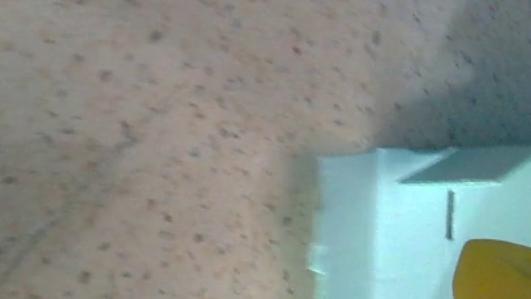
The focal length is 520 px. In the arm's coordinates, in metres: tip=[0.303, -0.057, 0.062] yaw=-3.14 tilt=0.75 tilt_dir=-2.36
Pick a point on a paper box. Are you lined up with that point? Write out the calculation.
Paper box: at (402, 262)
Where the gripper would land if it went straight down: (87, 207)
Error right in the picture ≈ 0.126 m
Error up in the picture ≈ -0.035 m
Picture right, in the arm's axes = (cos(yaw), sin(yaw)) = (cos(-3.14), sin(-3.14)) = (-1.000, -0.002)
Picture up, in the arm's axes = (-sin(yaw), cos(yaw)) = (0.002, -1.000)
Move = error right * picture right + error up * picture up = 0.126 * (-1.000, -0.002) + (-0.035) * (0.002, -1.000) = (-0.126, 0.035) m
Target = tip + move = (0.303, -0.057) + (-0.126, 0.035) = (0.177, -0.022) m
Length of the move = sqrt((-0.126)^2 + 0.035^2) = 0.131 m
Lined up (within 0.02 m)? 0.131 >= 0.02, so no
